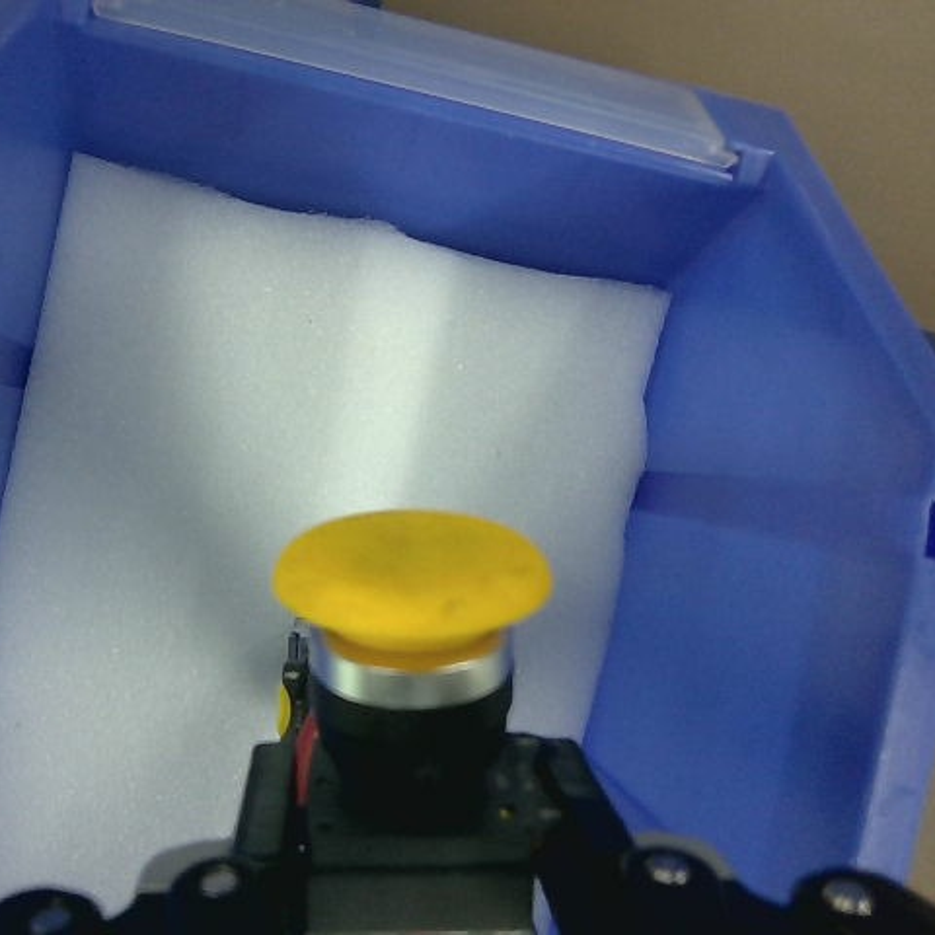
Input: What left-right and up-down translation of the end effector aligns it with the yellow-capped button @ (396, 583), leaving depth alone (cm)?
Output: left: 0.4 and up: 4.2
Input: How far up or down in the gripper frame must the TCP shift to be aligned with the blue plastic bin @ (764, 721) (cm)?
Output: up: 0.1
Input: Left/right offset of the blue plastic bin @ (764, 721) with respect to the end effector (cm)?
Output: right: 7.6
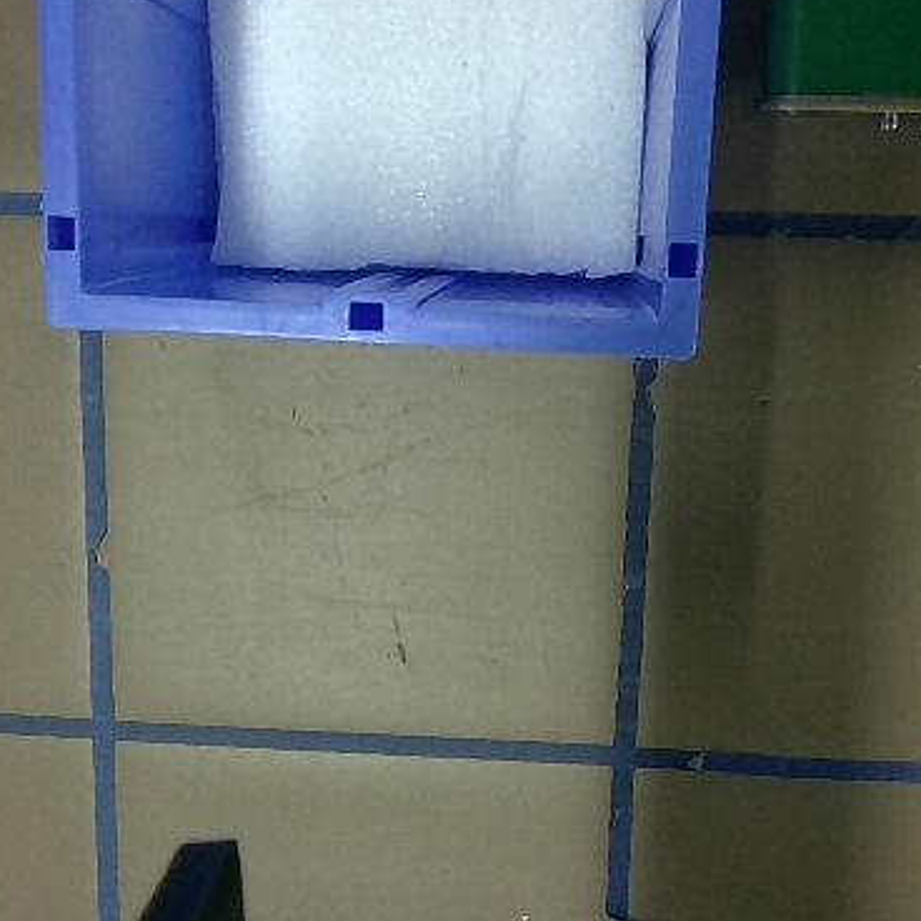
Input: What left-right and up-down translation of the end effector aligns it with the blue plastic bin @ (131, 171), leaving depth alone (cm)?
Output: left: 13.7 and up: 12.4
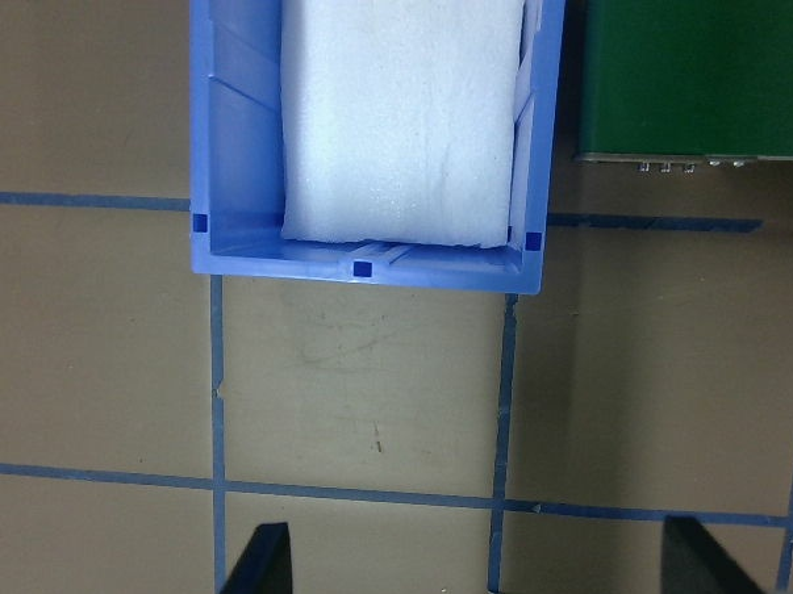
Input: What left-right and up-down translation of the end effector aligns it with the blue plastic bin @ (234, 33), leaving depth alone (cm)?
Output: left: 12.6 and up: 20.1
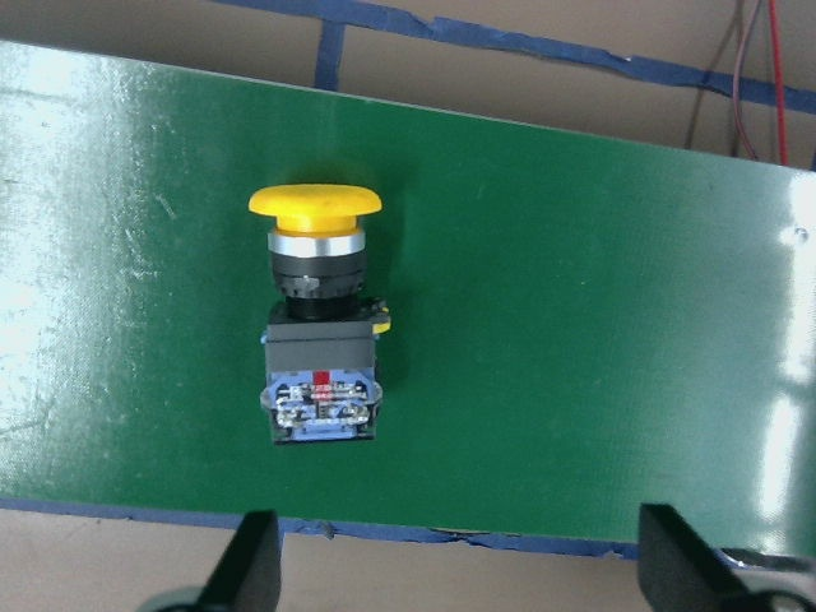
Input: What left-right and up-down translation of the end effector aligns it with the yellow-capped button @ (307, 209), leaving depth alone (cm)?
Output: left: 4.1 and up: 8.4
